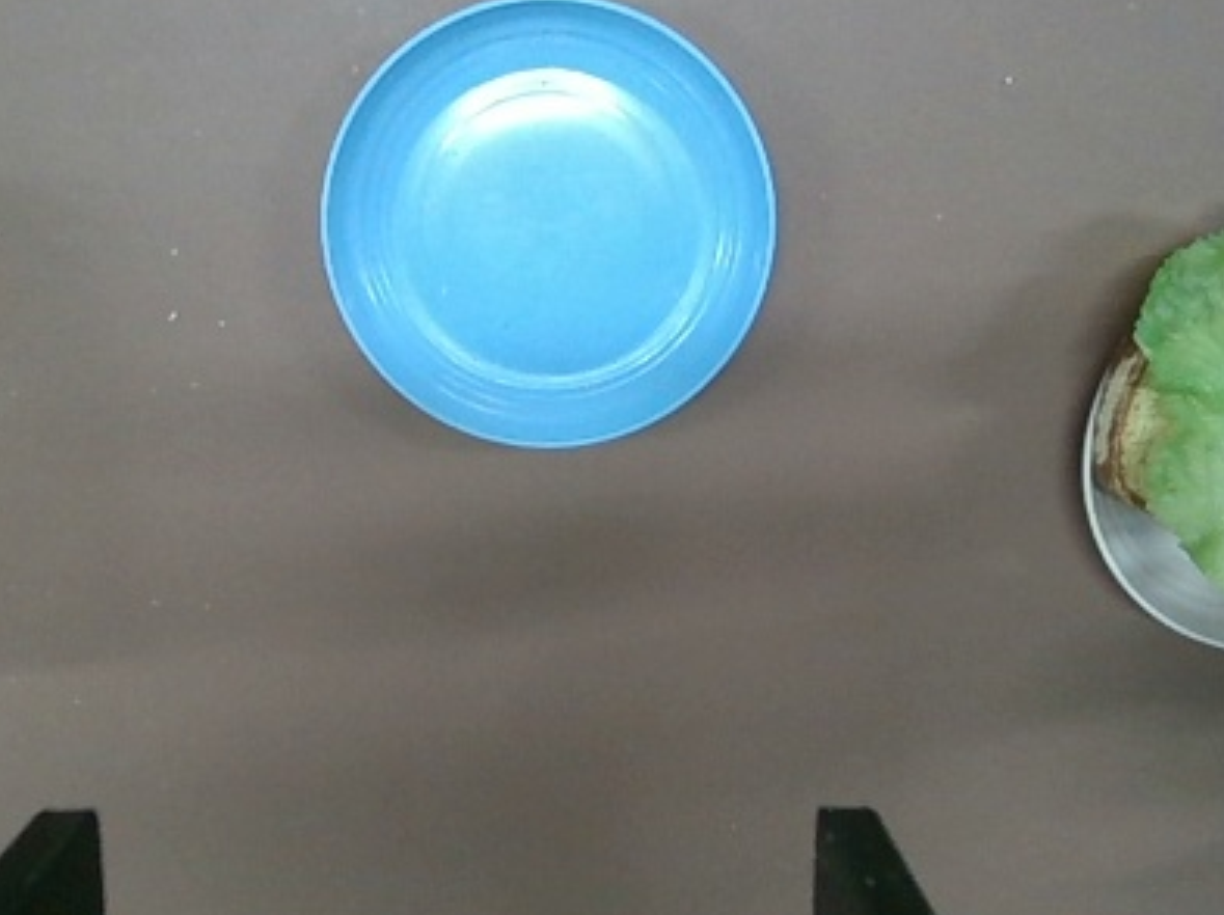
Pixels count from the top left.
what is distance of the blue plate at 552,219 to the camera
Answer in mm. ~544 mm.
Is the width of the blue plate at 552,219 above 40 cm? Nope.
